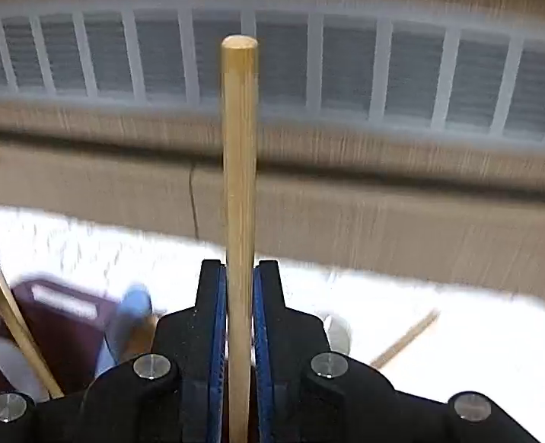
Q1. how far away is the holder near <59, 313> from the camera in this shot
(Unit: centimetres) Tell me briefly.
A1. About 22.3 cm from the camera.

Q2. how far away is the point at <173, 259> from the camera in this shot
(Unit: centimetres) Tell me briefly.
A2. About 36.5 cm from the camera.

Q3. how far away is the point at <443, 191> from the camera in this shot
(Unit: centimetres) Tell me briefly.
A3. About 29.8 cm from the camera.

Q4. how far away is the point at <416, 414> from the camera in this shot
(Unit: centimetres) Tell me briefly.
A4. About 7.3 cm from the camera.

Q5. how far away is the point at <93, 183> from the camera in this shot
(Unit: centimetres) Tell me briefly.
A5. About 35.5 cm from the camera.

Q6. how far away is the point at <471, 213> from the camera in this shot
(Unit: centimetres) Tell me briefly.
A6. About 29.7 cm from the camera.

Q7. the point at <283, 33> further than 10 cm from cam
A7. yes

